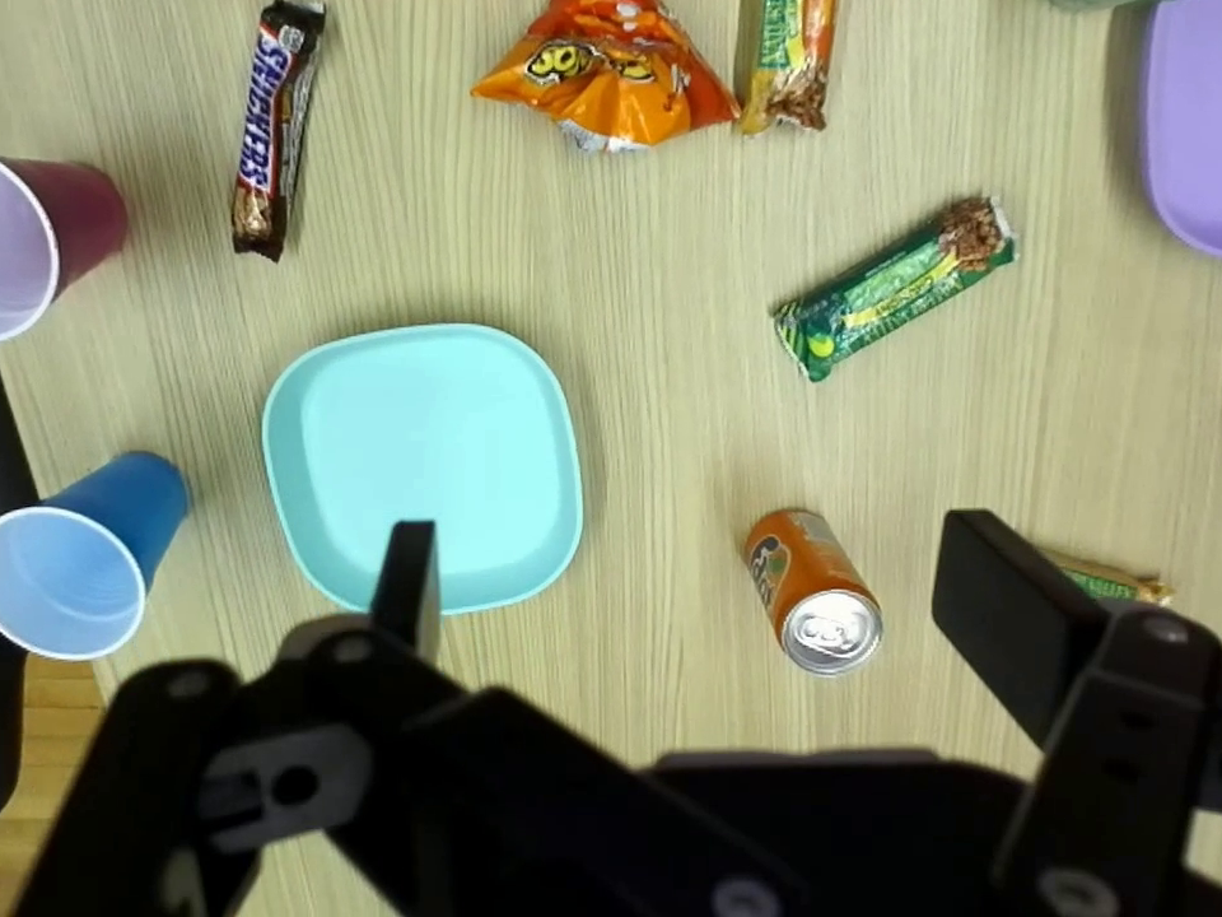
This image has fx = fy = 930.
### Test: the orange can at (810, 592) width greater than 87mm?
No.

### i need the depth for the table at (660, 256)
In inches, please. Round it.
21in.

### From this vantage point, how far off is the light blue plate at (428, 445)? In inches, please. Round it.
23in.

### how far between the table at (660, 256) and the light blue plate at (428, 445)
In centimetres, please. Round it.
18cm.

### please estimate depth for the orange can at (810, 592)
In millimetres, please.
492mm.

